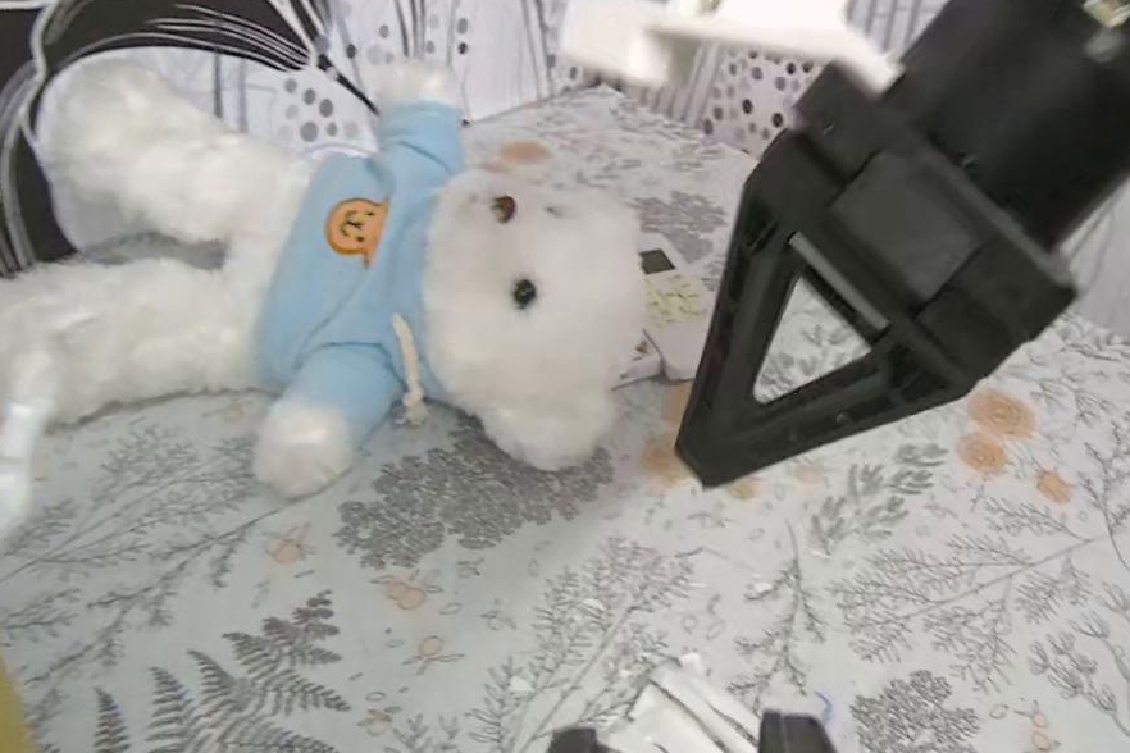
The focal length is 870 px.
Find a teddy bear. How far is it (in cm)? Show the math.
Pixel: (417, 279)
Endpoints: (12, 277), (641, 277)
Size in the image = 641 - 12 = 629 px
Actual size ≈ 28.5 cm
Depth = focal length × actual size / size in the image = 870 × 28.5 / 629 = 39.4 cm
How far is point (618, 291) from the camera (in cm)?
42.9
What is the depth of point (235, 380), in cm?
43.0
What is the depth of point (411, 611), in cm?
36.4
